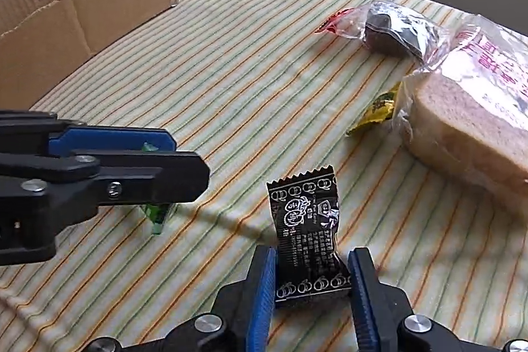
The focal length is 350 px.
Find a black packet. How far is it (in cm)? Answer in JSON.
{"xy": [304, 202], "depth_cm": 12.4}
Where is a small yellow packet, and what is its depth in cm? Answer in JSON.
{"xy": [379, 110], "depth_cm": 16.0}
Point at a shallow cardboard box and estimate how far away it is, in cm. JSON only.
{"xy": [32, 35], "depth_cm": 16.6}
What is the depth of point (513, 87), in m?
0.14
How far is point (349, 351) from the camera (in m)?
0.11
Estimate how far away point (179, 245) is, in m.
0.13
